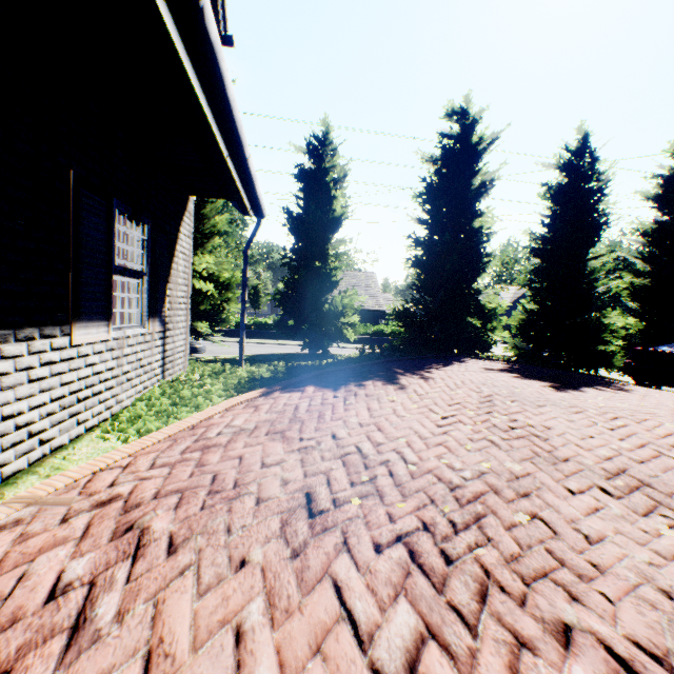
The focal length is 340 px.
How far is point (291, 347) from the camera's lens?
26.4 m

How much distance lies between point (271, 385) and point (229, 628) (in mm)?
4099

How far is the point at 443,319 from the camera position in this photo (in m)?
13.7

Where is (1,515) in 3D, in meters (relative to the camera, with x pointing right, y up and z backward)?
(-2.19, -1.16, -2.20)

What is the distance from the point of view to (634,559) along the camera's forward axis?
209cm

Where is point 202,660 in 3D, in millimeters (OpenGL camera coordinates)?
(-556, -1341, -1396)

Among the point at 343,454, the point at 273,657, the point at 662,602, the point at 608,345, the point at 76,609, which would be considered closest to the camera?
the point at 273,657

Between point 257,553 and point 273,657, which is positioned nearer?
point 273,657

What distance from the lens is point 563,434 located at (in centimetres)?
408

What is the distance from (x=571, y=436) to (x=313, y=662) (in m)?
3.90

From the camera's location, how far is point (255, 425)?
12.9 ft

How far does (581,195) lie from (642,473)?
14163 millimetres

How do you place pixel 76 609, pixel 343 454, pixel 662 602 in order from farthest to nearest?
pixel 343 454
pixel 662 602
pixel 76 609

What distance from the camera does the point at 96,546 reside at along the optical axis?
6.55 ft

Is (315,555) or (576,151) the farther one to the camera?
(576,151)

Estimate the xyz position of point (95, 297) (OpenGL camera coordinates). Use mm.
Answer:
(-2549, 417, -3555)

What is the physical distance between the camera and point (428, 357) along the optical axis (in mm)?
10438

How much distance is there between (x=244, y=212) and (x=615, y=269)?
53632 mm

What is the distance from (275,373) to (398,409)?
284 cm

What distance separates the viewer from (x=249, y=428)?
152 inches

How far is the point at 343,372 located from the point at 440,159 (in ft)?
36.6

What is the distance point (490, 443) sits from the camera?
373cm

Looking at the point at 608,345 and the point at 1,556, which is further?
the point at 608,345
